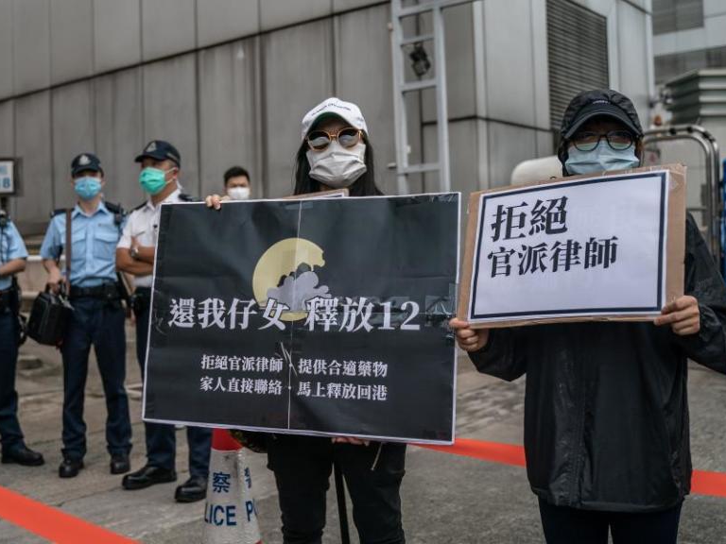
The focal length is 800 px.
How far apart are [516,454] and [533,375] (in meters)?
3.01

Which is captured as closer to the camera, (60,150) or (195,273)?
(195,273)

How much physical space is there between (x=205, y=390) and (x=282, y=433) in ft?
1.08

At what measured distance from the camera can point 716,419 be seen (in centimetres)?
606

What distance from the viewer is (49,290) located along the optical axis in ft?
18.0

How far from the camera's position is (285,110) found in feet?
38.3

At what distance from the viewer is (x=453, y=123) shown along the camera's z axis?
10.4 meters

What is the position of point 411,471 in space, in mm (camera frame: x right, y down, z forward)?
(310, 1276, 5096)

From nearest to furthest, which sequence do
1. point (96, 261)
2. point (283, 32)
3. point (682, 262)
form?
point (682, 262)
point (96, 261)
point (283, 32)

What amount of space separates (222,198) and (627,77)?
11.9 m

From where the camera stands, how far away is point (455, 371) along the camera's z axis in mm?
2523

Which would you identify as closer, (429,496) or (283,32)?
(429,496)

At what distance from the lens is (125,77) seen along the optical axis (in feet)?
45.9

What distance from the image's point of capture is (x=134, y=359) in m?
10.8

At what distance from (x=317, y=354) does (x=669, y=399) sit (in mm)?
1126

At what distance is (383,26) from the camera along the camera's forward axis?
10580 mm

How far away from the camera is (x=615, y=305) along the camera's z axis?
209 centimetres

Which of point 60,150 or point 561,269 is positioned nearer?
point 561,269

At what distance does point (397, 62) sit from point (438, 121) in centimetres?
98

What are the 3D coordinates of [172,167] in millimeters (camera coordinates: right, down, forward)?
(-1269, -696, 5309)

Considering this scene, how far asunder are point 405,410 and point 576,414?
588 mm

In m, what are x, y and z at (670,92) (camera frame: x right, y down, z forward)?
(5.95, -3.48, 15.48)

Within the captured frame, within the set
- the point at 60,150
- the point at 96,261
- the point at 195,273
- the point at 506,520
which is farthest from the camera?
the point at 60,150
